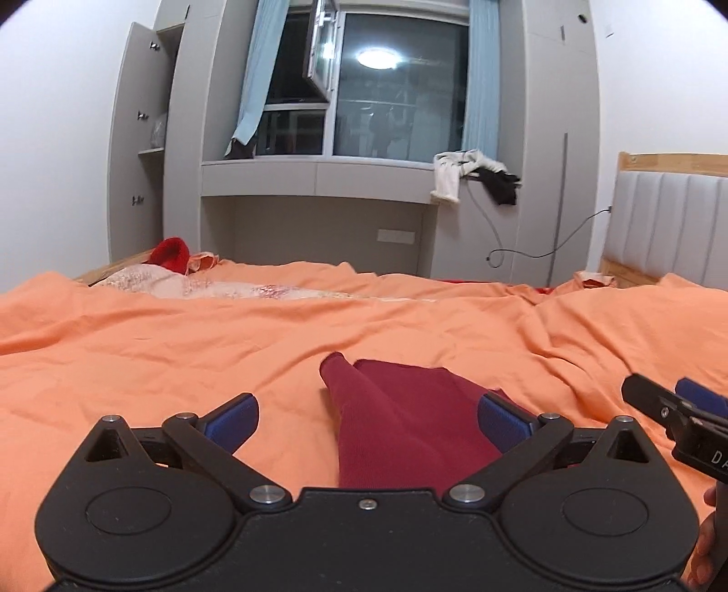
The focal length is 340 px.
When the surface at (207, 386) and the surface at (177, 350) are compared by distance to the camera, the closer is the surface at (207, 386).
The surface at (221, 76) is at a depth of 1.64m.
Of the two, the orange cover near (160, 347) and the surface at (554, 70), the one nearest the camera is the orange cover near (160, 347).
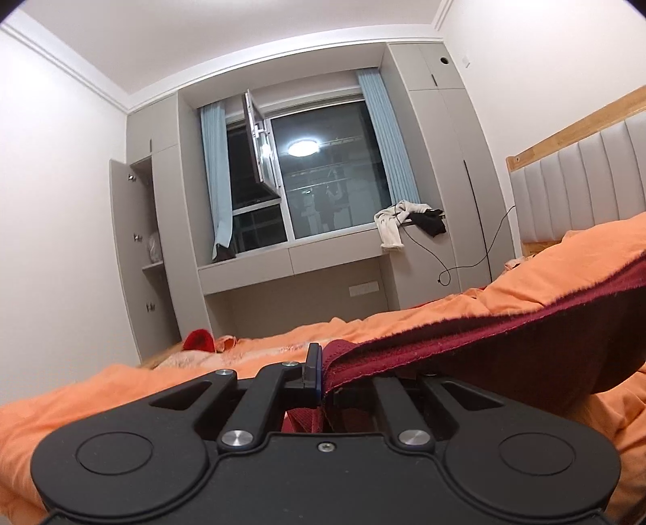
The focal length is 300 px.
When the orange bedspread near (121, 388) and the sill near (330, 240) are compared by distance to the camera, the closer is the orange bedspread.
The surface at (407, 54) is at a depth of 2.03m.
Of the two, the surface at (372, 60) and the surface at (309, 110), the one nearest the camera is the surface at (372, 60).
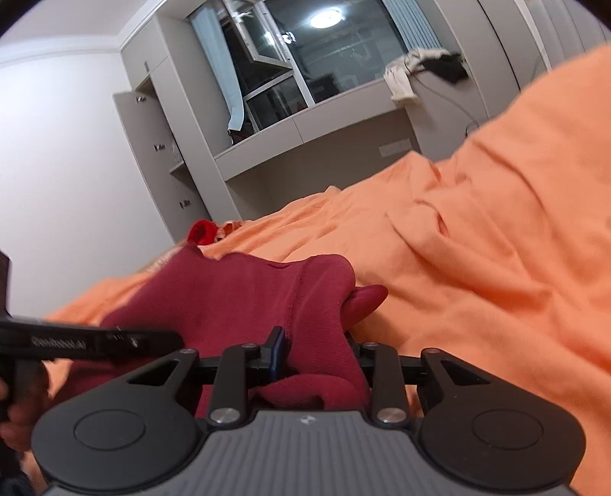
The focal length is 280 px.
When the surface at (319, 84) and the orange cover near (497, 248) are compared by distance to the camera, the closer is the orange cover near (497, 248).
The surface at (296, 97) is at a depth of 2.27m.
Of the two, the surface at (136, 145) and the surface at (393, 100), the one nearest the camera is the surface at (393, 100).
